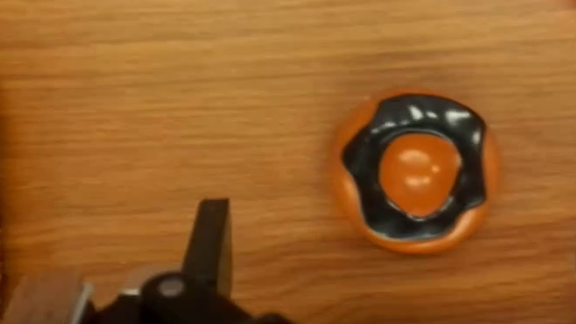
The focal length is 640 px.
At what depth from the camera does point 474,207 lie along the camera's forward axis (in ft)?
0.718

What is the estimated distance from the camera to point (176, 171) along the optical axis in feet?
0.836

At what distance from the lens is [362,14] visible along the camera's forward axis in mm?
242

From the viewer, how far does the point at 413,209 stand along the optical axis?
219 mm

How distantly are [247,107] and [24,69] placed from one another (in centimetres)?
9.0

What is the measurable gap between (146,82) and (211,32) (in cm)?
3.2

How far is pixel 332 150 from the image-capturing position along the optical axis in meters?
0.229

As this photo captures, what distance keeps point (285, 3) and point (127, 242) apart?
11.3 centimetres

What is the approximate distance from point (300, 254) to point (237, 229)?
0.088 ft

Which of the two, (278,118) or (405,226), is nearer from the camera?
(405,226)

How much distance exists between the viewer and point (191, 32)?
0.249 meters

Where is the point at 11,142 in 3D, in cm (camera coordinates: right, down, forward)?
(-11.1, -0.8, 26.0)

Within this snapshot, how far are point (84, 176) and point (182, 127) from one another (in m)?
0.044

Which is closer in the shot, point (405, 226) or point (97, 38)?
point (405, 226)

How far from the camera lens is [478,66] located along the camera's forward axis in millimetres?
240

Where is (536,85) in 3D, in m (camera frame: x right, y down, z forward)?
(0.092, -0.029, 0.239)

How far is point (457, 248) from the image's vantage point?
0.248 metres

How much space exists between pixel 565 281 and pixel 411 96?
0.097m

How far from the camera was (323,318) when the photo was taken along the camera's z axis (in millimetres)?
255

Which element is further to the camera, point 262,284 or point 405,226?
point 262,284

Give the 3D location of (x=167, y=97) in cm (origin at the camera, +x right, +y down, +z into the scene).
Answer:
(-4.7, -2.5, 25.2)
